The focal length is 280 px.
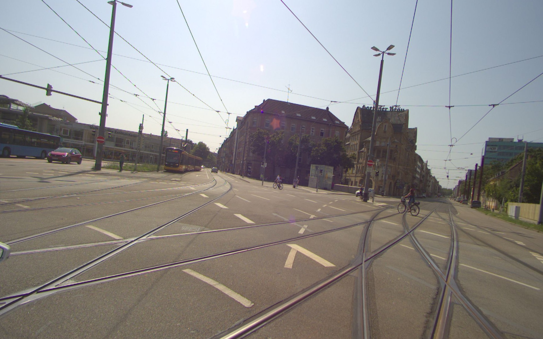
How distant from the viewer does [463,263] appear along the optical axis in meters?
6.56

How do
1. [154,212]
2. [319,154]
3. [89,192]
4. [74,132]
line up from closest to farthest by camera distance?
[154,212]
[89,192]
[319,154]
[74,132]

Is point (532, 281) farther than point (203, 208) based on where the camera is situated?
No

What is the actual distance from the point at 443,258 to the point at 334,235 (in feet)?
8.88

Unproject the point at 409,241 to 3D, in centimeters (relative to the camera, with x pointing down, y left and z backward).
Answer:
(194, -432, -880)

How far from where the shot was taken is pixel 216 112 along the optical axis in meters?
20.8

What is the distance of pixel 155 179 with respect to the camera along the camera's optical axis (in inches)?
868

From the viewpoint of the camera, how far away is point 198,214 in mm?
8767

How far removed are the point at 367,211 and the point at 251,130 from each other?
174ft

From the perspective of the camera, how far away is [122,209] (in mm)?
7883

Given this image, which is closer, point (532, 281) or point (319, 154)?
point (532, 281)

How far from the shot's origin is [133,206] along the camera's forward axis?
8636 mm

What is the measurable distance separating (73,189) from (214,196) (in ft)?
20.3

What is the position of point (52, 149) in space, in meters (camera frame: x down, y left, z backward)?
(-3.12, 26.14, -33.10)

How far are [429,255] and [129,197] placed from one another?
32.4 feet

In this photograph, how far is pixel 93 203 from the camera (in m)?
8.31

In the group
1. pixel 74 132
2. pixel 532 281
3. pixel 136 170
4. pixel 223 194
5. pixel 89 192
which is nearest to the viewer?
pixel 532 281

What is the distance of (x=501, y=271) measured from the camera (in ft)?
20.2

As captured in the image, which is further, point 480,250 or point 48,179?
point 48,179

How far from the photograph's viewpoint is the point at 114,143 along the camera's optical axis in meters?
67.9

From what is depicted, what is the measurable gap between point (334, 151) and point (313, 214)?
53.8 meters

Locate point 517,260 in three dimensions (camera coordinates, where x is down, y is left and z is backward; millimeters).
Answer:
(2270, -6861, -7839)

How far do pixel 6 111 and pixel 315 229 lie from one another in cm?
7062
